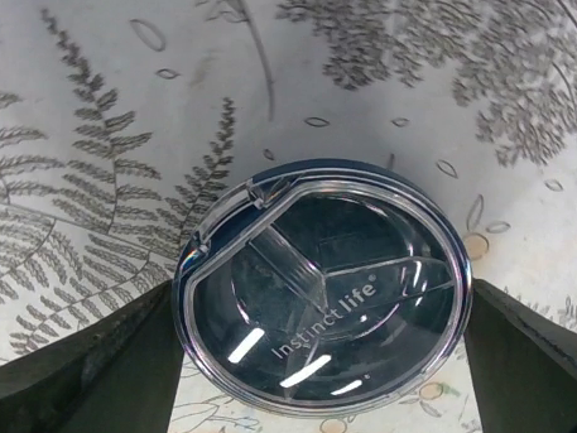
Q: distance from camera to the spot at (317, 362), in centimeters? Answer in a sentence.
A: The spot at (317, 362) sits 13.9cm from the camera.
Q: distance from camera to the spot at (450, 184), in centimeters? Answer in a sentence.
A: The spot at (450, 184) sits 14.8cm from the camera.
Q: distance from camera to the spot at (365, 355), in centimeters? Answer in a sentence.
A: The spot at (365, 355) sits 13.8cm from the camera.
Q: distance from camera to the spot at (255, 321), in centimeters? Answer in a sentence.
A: The spot at (255, 321) sits 13.6cm from the camera.
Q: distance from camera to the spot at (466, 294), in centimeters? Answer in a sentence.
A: The spot at (466, 294) sits 13.3cm from the camera.
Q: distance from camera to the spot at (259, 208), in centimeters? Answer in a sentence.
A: The spot at (259, 208) sits 12.7cm from the camera.
